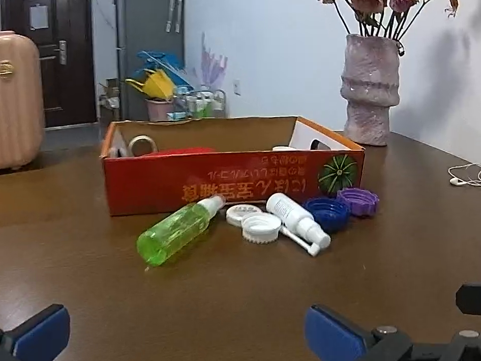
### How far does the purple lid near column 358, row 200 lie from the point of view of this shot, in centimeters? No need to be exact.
43 cm.

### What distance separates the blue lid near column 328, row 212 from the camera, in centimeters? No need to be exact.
39 cm.

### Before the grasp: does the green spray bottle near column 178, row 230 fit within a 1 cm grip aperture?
No.

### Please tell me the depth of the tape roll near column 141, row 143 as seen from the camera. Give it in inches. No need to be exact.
24 in.

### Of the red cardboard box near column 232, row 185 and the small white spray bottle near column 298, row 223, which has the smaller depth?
The small white spray bottle.

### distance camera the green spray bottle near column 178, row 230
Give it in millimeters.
354 mm.

